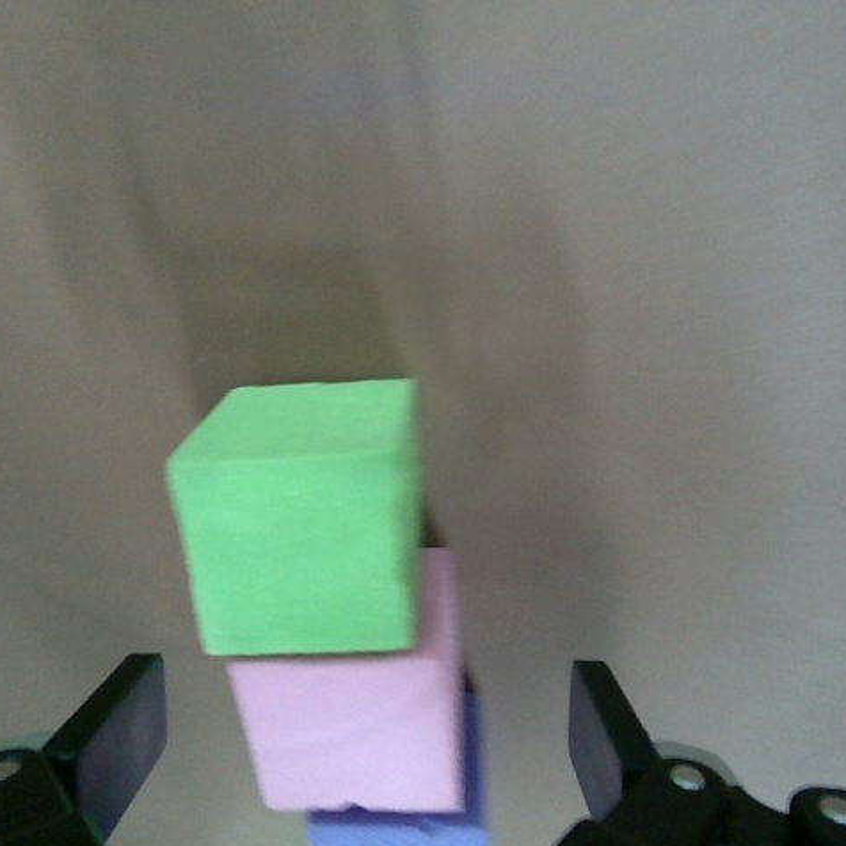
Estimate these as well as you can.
To slide the green block near (x=294, y=480) away from the light blue block near (x=429, y=827), which way do I push it, right or left, from the camera's view?
=> left
If this image had been mistakenly mirrored left-to-right, on which side of the green block near (x=294, y=480) would the light blue block near (x=429, y=827) appear, left or right?
=> left
If rows were numbered upward starting from the bottom edge, which of the light blue block near (x=429, y=827) or the green block near (x=294, y=480) would be in a lower-numbered row?
=> the light blue block
